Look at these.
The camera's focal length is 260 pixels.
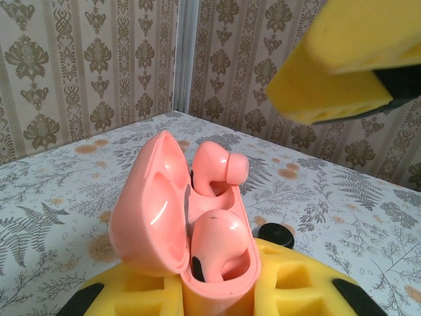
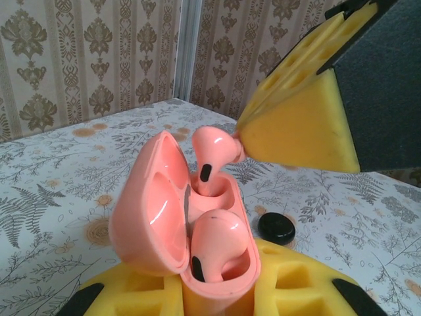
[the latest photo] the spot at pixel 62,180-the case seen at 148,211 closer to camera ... case seen at 148,211
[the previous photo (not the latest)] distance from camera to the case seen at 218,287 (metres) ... 0.06
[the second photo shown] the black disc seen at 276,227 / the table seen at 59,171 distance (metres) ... 0.32
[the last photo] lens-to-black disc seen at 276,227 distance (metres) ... 0.33
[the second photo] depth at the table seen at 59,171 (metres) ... 0.38
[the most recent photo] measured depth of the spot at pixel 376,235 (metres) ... 0.38
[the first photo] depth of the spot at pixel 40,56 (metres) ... 0.45
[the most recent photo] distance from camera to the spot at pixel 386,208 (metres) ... 0.44
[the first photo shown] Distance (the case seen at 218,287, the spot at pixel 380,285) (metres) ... 0.34
